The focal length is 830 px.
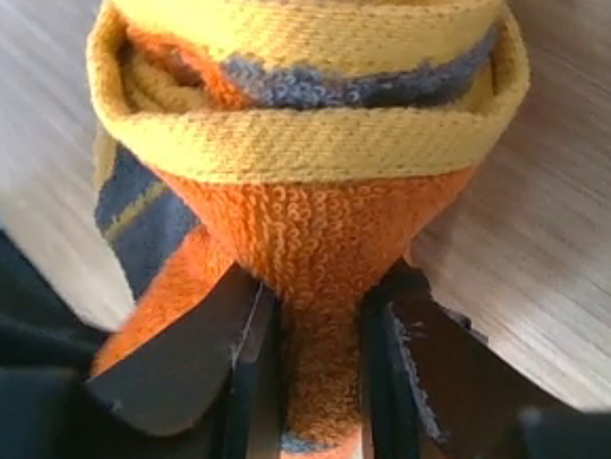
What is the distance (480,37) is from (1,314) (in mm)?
126

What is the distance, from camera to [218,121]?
0.099 m

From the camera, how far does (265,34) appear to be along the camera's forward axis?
3.83 inches

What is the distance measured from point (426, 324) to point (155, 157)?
1.57 inches

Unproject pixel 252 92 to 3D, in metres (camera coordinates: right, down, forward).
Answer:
(-0.006, -0.017, 0.102)

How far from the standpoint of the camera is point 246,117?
98mm

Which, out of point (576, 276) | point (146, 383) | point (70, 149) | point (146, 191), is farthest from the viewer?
point (70, 149)

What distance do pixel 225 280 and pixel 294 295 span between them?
0.045 ft

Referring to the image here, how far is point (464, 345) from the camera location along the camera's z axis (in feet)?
0.314

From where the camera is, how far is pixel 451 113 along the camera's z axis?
100 millimetres

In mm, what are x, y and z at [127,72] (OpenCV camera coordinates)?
(-25, -22, 115)

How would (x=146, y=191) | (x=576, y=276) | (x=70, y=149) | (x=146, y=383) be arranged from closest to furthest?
(x=146, y=383)
(x=576, y=276)
(x=146, y=191)
(x=70, y=149)

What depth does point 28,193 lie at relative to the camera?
35.3cm

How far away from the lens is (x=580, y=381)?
0.154 meters

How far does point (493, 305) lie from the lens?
0.538 ft

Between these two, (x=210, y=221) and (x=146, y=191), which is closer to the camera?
(x=210, y=221)

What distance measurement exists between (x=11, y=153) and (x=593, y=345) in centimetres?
27.2

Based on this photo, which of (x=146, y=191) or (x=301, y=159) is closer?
(x=301, y=159)

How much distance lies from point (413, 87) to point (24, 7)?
0.214 meters

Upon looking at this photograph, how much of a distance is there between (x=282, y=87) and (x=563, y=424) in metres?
0.072

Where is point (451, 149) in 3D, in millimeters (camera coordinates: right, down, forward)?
(18, -10, 102)

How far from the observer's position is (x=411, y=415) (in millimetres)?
74

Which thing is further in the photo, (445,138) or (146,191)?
(146,191)
